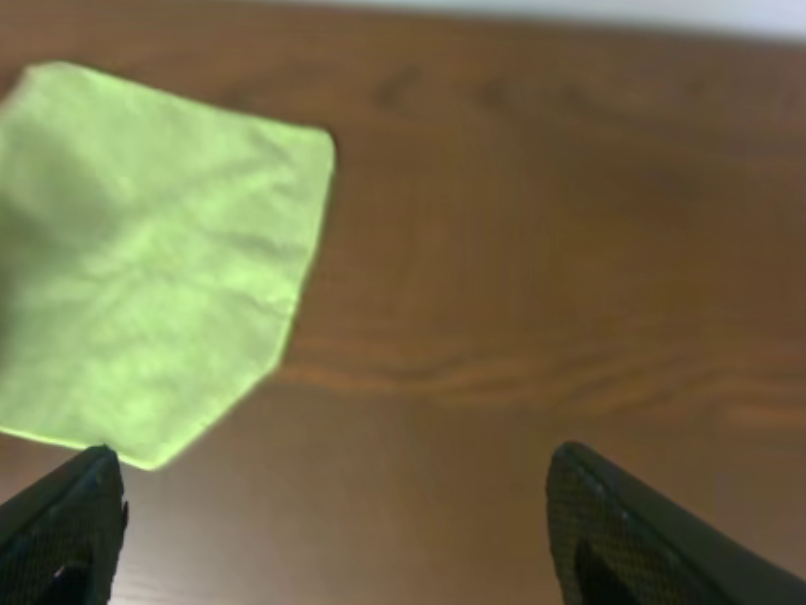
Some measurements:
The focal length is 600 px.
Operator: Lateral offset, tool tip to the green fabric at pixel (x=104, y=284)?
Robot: Approximately 182 mm to the left.
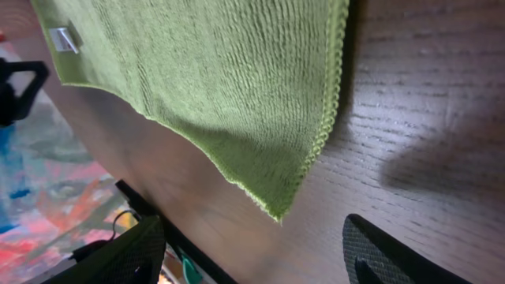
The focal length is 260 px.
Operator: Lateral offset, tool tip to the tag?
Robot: Approximately 181 mm to the left.
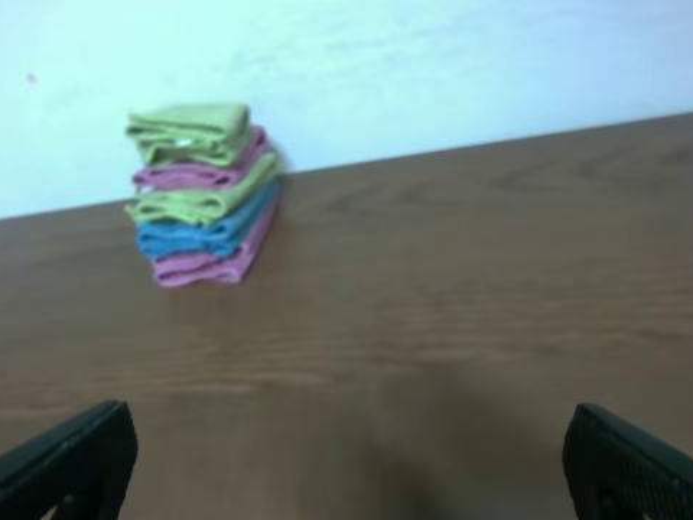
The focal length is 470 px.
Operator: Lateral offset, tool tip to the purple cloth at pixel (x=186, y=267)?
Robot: Approximately 166 mm to the left.
